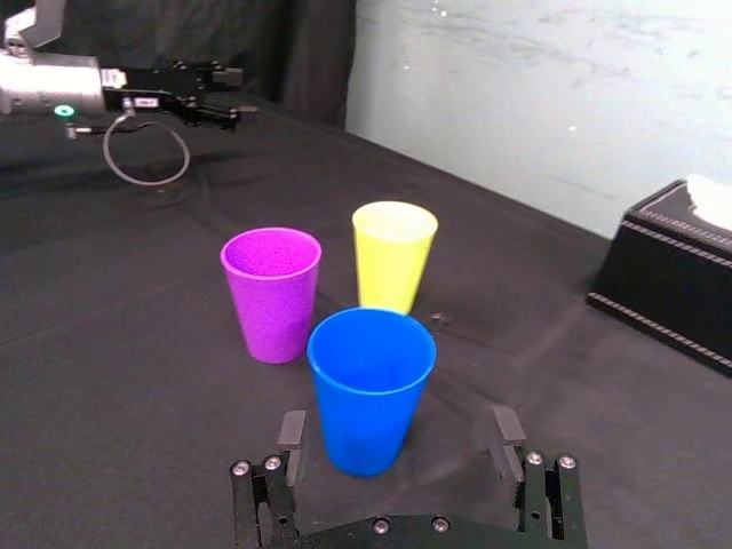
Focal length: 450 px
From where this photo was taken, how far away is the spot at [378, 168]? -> Roughly 0.648m from the viewpoint.
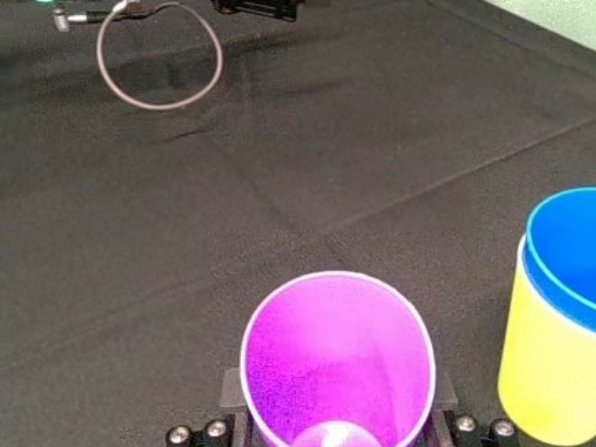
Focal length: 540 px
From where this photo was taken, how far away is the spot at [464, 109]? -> Roughly 0.415m from the viewpoint.
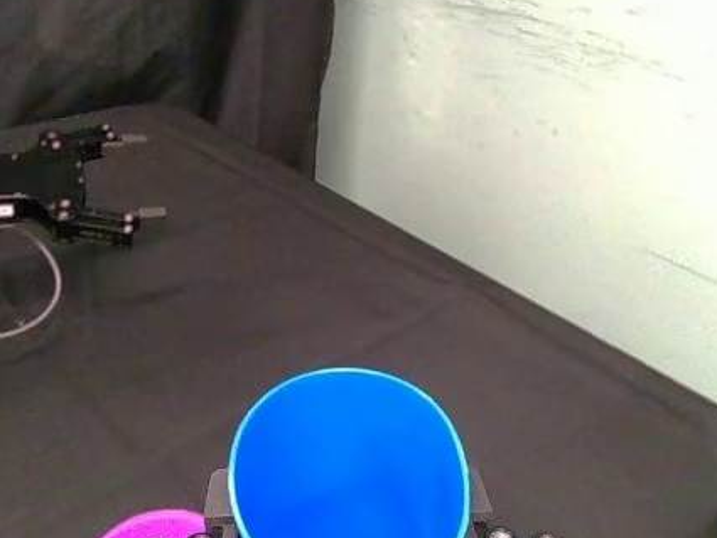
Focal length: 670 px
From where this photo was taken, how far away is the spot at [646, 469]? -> Roughly 0.429m from the viewpoint.
